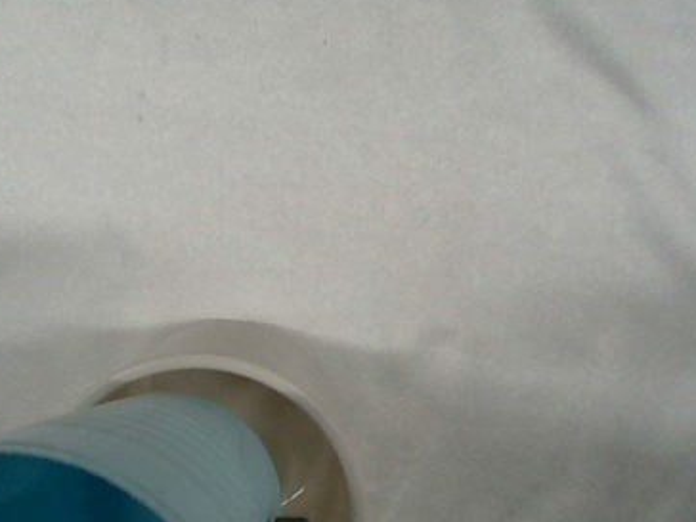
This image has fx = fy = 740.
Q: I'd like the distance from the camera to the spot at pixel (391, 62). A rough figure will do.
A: 11 in
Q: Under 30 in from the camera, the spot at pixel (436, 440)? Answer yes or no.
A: yes
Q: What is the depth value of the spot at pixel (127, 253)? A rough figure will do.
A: 11 in
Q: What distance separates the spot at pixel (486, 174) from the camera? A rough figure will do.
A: 11 in
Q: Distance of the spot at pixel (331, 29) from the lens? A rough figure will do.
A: 11 in
